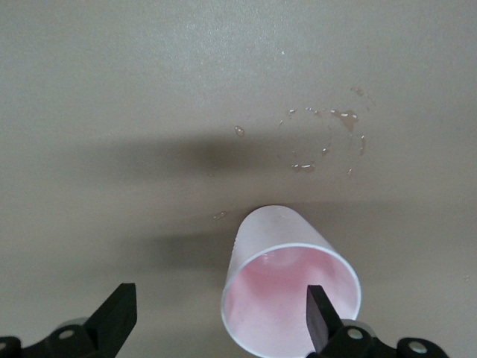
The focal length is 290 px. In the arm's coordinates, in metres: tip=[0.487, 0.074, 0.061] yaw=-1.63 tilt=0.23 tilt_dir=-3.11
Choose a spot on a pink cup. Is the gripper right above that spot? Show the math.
Pink cup: pixel (280, 255)
Where the gripper would land: (222, 291)
Error right in the image ≈ 0.044 m
Error up in the image ≈ -0.020 m (as if seen from straight overhead; perspective puts the point's pixel above the landing spot)
Image right, in the arm's axes = (cos(yaw), sin(yaw)) = (cos(-1.63), sin(-1.63)) = (-0.059, -0.998)
Image up, in the arm's axes = (-sin(yaw), cos(yaw)) = (0.998, -0.059)
Move = error right × image right + error up × image up = 0.044 × (-0.059, -0.998) + (-0.020) × (0.998, -0.059) = (-0.023, -0.043) m
Goal = tip + move = (0.487, 0.074) + (-0.023, -0.043) = (0.464, 0.031) m
Length of the move = √((-0.023)² + (-0.043)²) = 0.049 m
Lined up (within 0.02 m)? 0.049 ≥ 0.02, so no
